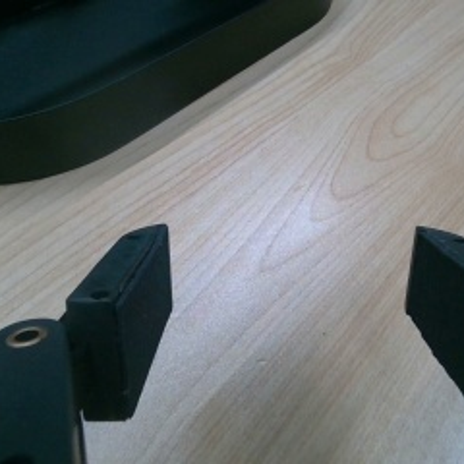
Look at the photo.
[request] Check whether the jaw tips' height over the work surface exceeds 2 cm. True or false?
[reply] true
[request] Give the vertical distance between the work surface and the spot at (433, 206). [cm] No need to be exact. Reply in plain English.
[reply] Relative to the work surface, the height of the spot at (433, 206) is 0 cm.
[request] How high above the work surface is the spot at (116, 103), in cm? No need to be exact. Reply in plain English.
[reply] Measured up from the work surface, the spot at (116, 103) is at 2 cm.
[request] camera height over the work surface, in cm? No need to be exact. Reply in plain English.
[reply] The lens's height over the work surface is 13 cm.
